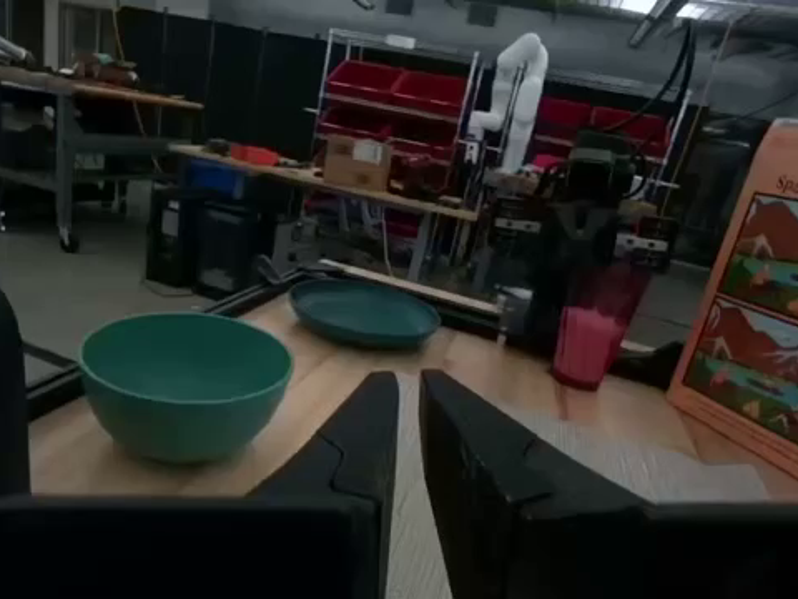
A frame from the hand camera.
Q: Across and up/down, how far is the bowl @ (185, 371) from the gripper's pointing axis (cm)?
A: 16.0 cm left, then 14.6 cm down
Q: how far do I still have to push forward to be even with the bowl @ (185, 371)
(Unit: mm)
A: 297 mm
